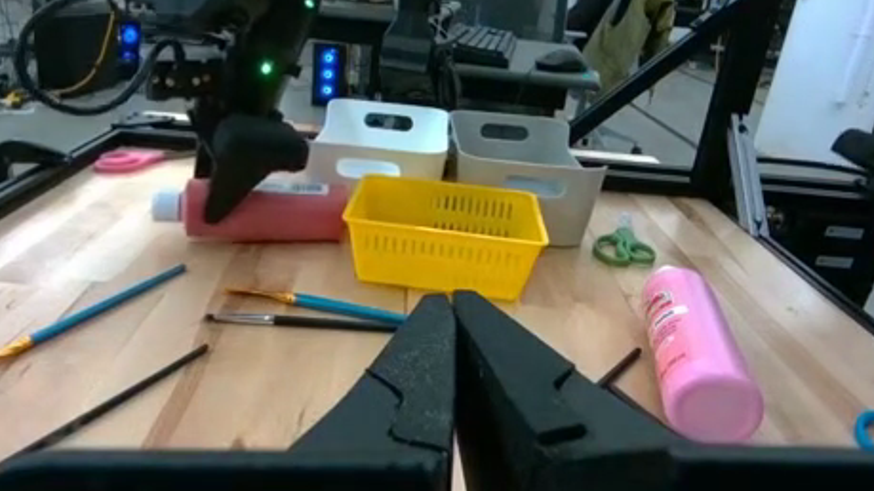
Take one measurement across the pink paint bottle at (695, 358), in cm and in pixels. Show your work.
True size ≈ 4.8 cm
Opposite edges: (658, 376), (733, 340)
Apparent size = sqrt((733 - 658)^2 + (376 - 340)^2) = 83 px
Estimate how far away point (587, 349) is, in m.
0.415
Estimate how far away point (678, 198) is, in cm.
73.9
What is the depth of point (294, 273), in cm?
48.2
